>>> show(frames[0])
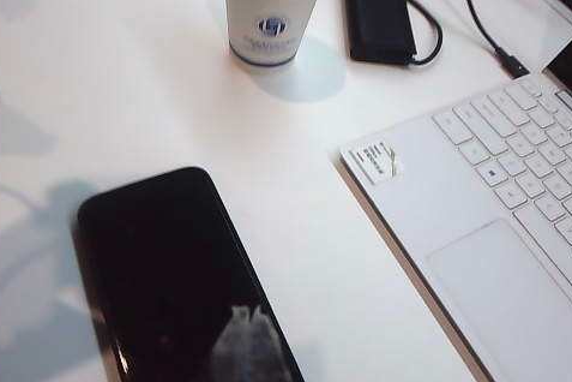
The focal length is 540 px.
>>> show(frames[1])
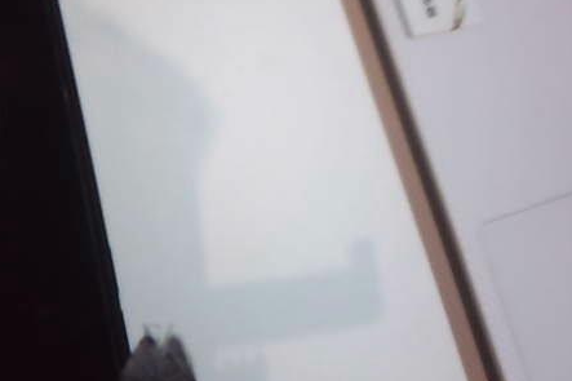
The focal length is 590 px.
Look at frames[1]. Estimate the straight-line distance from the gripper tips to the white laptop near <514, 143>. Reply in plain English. Distance from the fingertips to the white laptop near <514, 143>: 13.0 centimeters.
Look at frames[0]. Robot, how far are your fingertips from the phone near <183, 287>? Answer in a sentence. Distance from the claw tips to the phone near <183, 287> is estimated at 21.6 centimeters.
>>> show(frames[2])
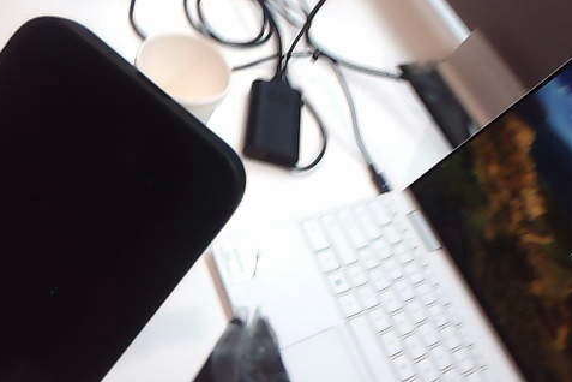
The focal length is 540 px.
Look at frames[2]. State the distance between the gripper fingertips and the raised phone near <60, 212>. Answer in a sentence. The raised phone near <60, 212> sits 8.9 centimeters from the gripper's fingertips.
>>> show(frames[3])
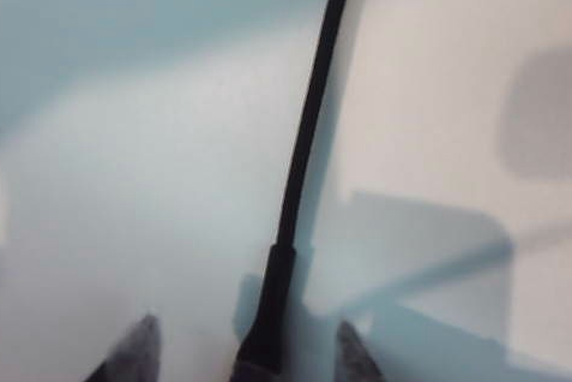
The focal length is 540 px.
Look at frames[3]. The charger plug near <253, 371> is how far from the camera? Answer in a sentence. The charger plug near <253, 371> has a depth from the camera of 11.4 centimeters.
